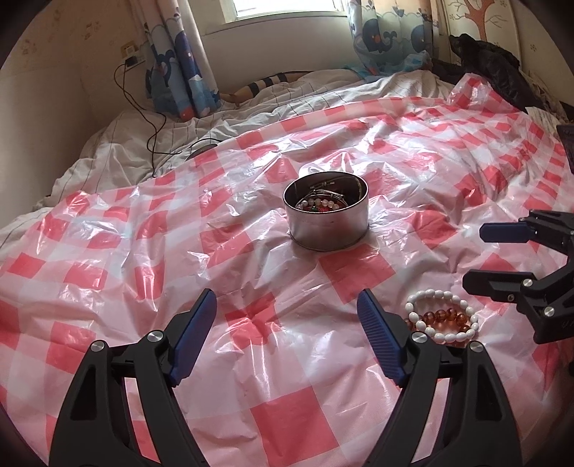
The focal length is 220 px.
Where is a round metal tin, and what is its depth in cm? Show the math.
Location: (327, 220)
Edges: (287, 216), (368, 205)
Size in the image = sqrt((368 - 287)^2 + (216 - 205)^2) = 82 px
Actual size: about 8.7 cm
Distance from the camera = focal length * actual size / size in the image = 220 * 8.7 / 82 = 23.3 cm
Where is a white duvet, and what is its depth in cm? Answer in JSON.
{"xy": [118, 151], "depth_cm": 47.7}
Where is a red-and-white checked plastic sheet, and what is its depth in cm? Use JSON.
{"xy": [144, 252], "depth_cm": 26.8}
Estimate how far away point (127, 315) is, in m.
0.198
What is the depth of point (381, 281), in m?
0.185
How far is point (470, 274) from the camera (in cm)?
10.4
